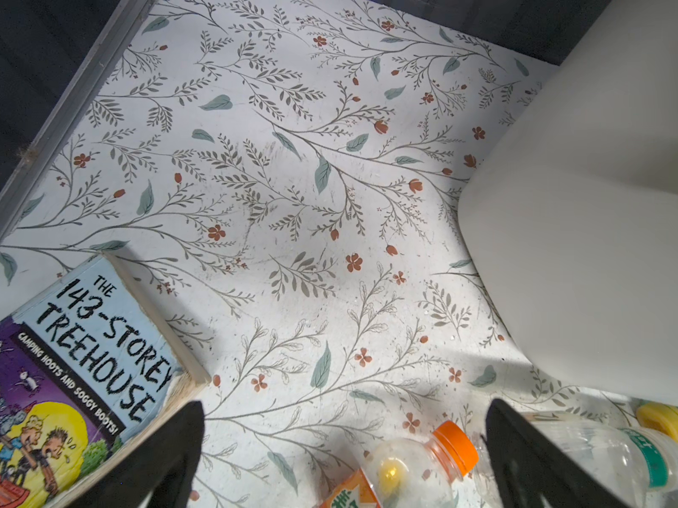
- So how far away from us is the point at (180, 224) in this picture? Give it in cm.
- Roughly 25.8 centimeters
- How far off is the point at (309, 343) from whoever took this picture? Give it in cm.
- Roughly 24.4 centimeters
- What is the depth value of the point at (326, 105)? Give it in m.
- Roughly 0.315 meters
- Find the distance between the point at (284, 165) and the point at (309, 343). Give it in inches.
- Roughly 6.4 inches
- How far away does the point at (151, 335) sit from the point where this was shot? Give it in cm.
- Roughly 20.4 centimeters
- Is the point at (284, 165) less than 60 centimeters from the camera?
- Yes
